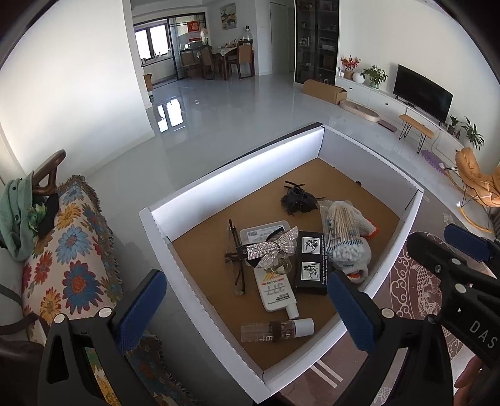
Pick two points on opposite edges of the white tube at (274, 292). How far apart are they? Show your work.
True span ≈ 4.7 cm
Edge pixels: (260, 297), (291, 288)
Apparent span = sqrt((291 - 260)^2 + (297 - 288)^2) = 32 px
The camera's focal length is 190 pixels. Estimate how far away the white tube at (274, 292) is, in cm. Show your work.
Distance from the camera = focal length * true span / apparent span = 190 * 4.7 / 32 = 27.9 cm
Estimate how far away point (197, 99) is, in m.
2.487
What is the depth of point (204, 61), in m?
3.243
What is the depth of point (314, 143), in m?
0.433
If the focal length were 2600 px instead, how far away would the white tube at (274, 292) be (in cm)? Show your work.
Distance from the camera = focal length * true span / apparent span = 2600 * 4.7 / 32 = 381.9 cm
